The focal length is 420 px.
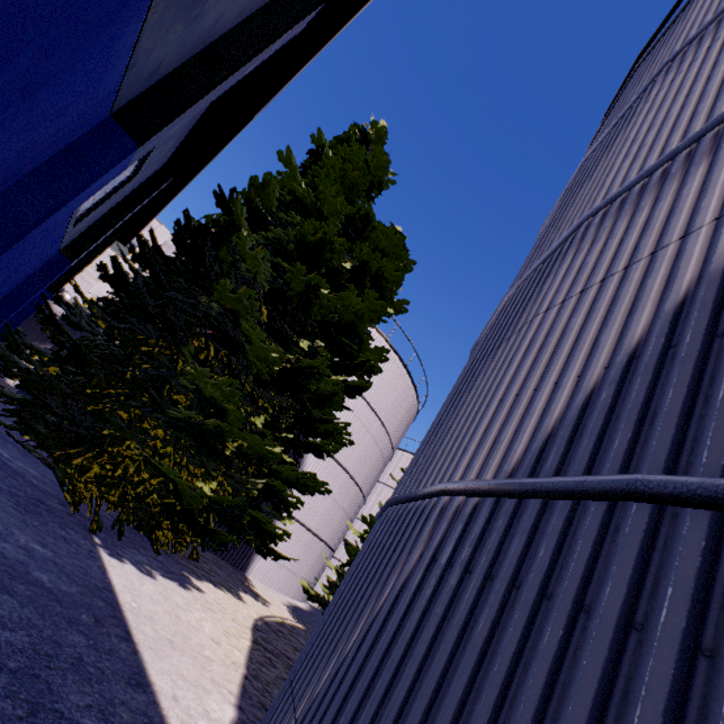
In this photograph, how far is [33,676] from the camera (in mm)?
3108

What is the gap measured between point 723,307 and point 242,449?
9.50 metres

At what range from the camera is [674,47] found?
5.83 metres

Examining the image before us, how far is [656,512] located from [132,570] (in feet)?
27.3

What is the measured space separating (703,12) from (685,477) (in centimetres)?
721

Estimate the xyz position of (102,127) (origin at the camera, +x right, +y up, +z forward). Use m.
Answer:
(-3.61, 3.24, 5.75)

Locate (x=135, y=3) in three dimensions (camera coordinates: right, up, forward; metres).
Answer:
(-2.04, 3.20, 3.76)

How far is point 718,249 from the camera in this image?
2.28 metres

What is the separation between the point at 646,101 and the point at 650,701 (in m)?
6.35

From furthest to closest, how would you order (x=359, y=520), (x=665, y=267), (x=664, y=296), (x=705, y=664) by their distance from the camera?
1. (x=359, y=520)
2. (x=665, y=267)
3. (x=664, y=296)
4. (x=705, y=664)

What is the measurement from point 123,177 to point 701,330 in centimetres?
1415

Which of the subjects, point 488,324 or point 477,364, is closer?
point 477,364

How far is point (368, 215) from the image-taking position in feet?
40.8

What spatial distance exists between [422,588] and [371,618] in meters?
0.56

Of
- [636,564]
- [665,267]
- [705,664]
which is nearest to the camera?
[705,664]

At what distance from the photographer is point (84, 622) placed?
4392 millimetres

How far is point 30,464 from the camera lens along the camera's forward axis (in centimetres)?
948

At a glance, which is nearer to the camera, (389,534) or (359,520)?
(389,534)

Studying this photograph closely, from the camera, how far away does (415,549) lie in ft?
9.20

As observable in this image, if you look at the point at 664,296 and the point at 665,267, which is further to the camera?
the point at 665,267

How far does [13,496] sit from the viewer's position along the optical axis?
662 cm

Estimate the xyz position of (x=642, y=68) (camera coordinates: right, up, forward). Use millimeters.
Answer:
(4754, 4985, 7567)

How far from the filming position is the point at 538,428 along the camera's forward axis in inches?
100
